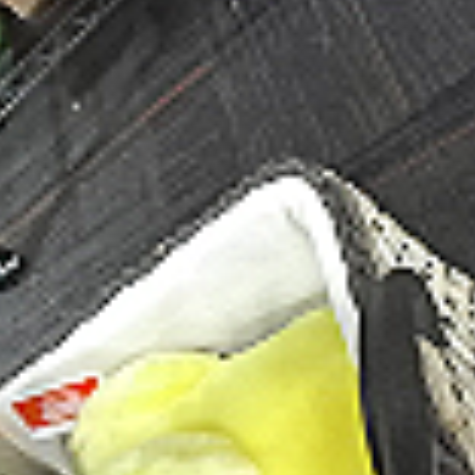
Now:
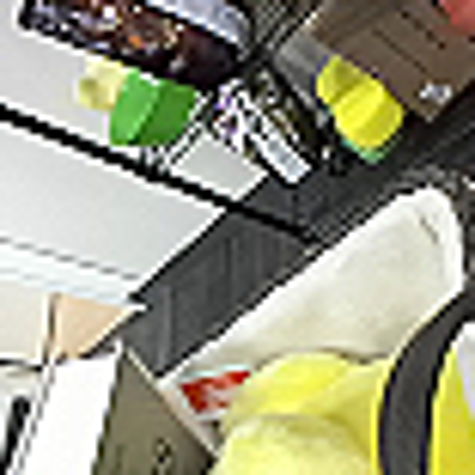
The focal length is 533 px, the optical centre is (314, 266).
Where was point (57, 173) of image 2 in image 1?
out of view
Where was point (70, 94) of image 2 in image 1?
out of view
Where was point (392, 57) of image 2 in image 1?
out of view
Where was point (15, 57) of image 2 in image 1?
out of view
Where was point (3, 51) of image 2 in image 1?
out of view
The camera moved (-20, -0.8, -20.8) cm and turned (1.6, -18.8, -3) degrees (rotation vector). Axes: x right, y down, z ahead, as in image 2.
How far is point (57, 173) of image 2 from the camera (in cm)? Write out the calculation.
Same point in image 1: out of view, so can't triangulate
Estimated depth: about 87.3 cm
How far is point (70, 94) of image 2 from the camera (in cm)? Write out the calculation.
Same point in image 1: out of view, so can't triangulate
Estimated depth: about 74.2 cm
